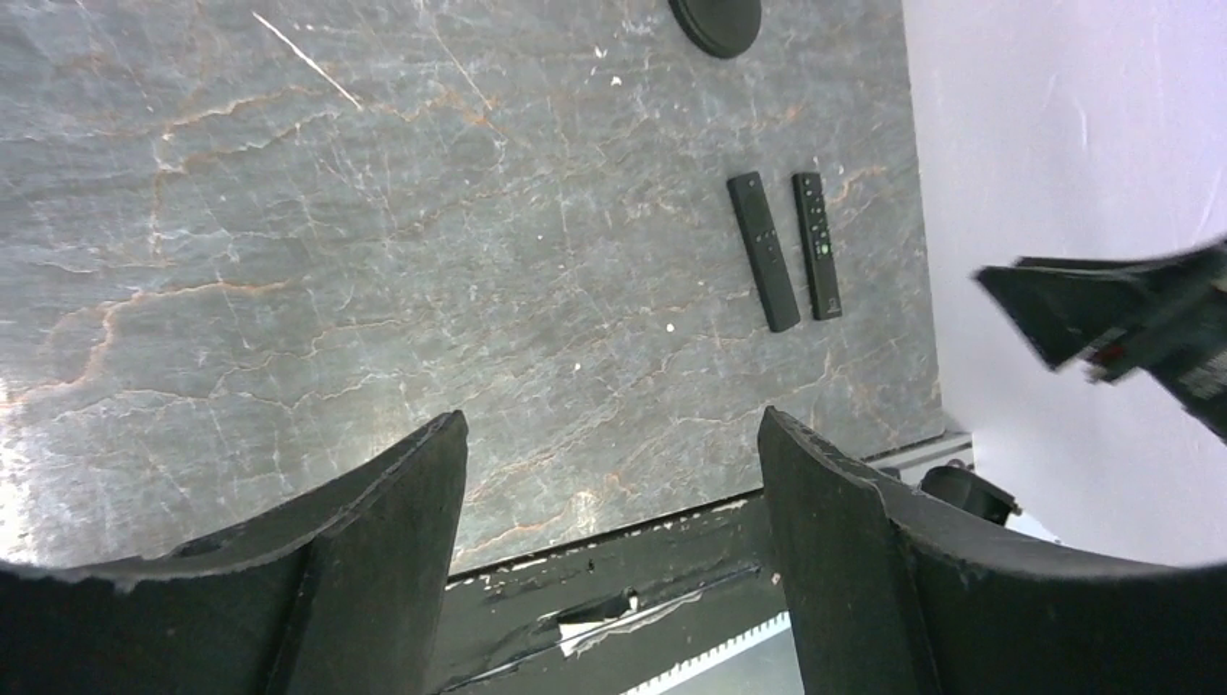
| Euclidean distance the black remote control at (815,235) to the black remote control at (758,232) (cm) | 8.5 |
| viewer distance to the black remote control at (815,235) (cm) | 63.3 |
